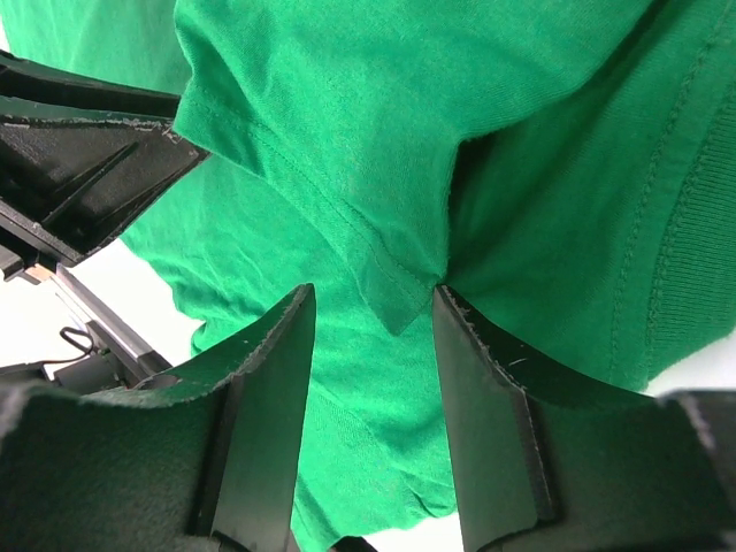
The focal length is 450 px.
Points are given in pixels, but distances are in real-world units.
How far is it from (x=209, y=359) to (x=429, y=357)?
0.325ft

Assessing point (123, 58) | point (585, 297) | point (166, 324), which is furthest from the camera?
point (166, 324)

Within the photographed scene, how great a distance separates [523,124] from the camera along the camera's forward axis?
0.13 meters

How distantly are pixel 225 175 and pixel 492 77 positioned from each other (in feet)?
0.50

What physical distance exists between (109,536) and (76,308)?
0.69m

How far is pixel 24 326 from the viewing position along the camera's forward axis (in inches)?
28.74

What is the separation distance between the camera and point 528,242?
140mm

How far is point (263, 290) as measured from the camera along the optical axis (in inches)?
9.34

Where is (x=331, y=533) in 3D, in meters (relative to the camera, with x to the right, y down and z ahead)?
(-0.014, 0.166, 0.274)

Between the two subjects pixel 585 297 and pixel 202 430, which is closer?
pixel 202 430

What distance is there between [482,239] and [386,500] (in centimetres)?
14.5

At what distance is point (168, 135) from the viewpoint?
0.21 metres

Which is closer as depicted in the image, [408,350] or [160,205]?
[408,350]

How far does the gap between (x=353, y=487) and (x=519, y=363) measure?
181mm

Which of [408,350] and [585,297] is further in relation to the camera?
[408,350]

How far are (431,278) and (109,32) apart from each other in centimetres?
29.3

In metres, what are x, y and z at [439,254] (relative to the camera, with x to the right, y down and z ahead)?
(0.029, -0.007, 0.153)

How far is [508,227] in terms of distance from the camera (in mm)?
143

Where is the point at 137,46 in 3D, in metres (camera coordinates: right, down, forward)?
(-0.140, -0.146, 0.283)

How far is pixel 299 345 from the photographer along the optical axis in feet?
0.44

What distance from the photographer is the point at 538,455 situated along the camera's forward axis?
0.06 metres

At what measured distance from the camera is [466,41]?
122mm

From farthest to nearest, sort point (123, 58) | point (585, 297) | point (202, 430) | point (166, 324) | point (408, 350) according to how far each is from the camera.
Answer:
point (166, 324), point (123, 58), point (408, 350), point (585, 297), point (202, 430)
